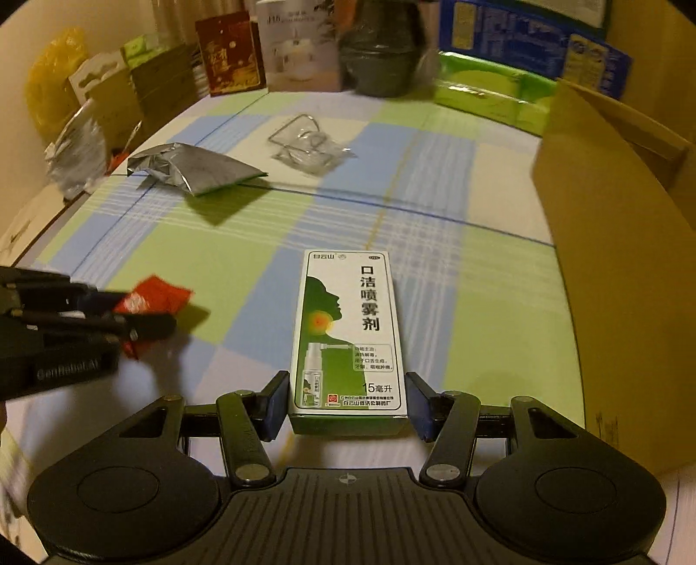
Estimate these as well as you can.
Could a parallel gripper set to 10cm close around the spray box near (346, 371)? Return JSON. Answer: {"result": true}
Measure the cardboard box near (614, 179) to the dark plastic-wrapped pot near (383, 48), straight line. Report lengths in centimeters. Round it. Return JSON. Answer: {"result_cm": 38}
How far is the spray box near (346, 371) from me, looking through this camera in centimeters? Round it. Return JSON. Answer: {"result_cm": 14}
Estimate depth: the cardboard box near (614, 179). Report lengths in centimeters. Round it. Return JSON. Answer: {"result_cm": 15}
